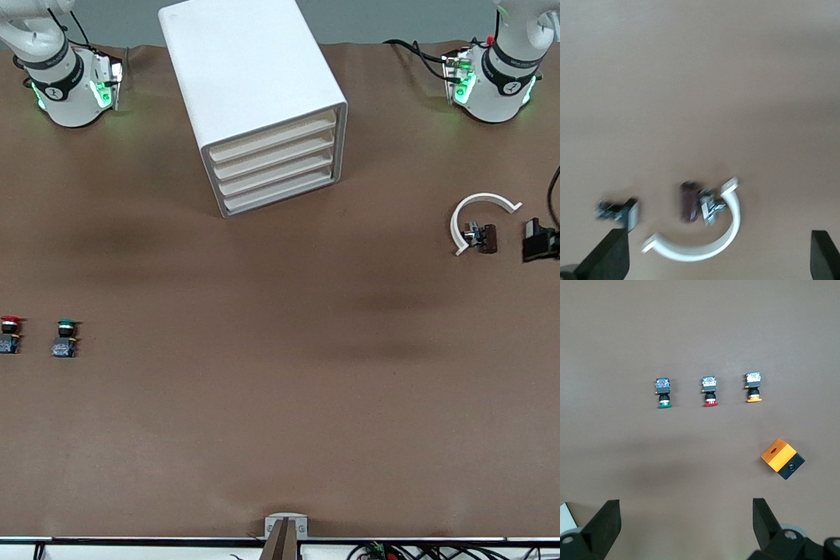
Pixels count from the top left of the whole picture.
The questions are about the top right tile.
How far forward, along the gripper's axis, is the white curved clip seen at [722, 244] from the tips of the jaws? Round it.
About 0.35 meters.
